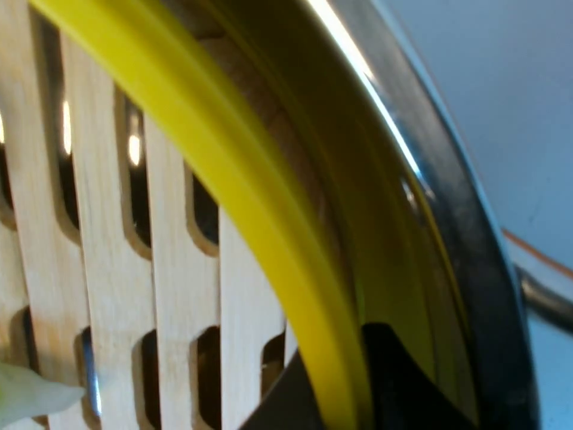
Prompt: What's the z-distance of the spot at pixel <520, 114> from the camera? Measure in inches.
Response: Somewhere near 4.9 inches.

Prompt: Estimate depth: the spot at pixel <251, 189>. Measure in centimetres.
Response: 7.5 centimetres or so.

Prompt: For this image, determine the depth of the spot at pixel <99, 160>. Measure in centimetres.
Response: Estimated at 12.2 centimetres.

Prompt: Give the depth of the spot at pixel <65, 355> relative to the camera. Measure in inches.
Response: 5.6 inches or so.

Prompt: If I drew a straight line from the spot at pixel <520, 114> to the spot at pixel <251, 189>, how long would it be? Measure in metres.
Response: About 0.079 metres, straight-line.

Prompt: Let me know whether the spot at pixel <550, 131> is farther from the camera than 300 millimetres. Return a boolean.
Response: False

